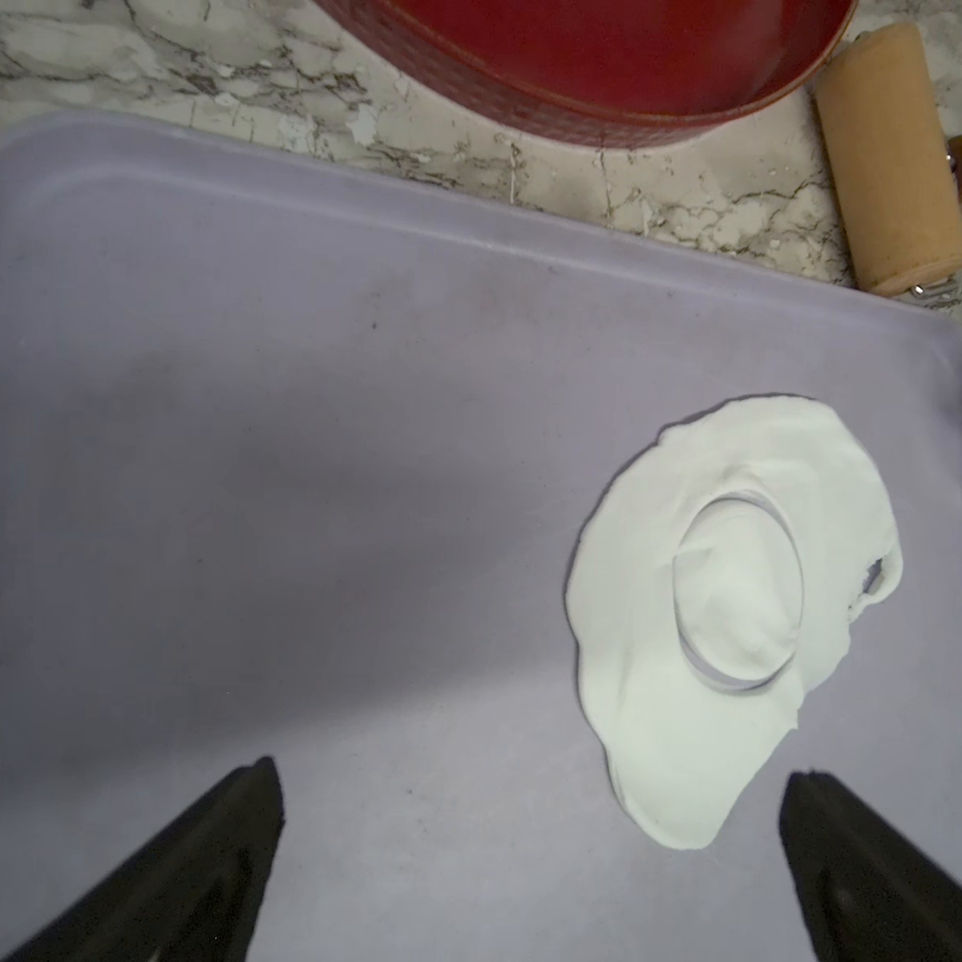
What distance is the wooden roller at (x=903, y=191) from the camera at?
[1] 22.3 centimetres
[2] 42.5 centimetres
1
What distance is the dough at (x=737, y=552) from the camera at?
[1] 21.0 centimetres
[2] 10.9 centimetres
1
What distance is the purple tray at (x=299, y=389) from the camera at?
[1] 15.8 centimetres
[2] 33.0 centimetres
1
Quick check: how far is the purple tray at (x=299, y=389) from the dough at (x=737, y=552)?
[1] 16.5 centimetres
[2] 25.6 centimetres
1
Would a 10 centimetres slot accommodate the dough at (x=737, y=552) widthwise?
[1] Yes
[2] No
2
